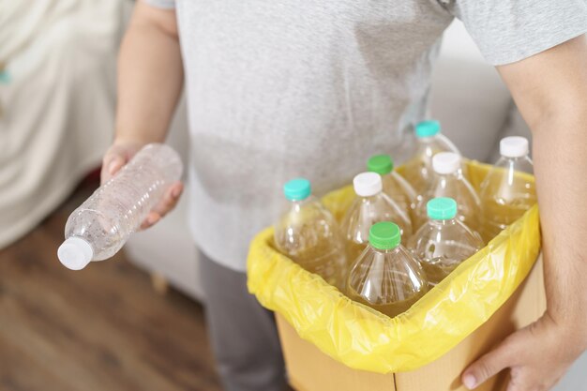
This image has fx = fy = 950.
The true width of the white bottle cap located at 75,253 is 1.1 in.
The white bottle cap located at 75,253 is at a depth of 33.6 in.
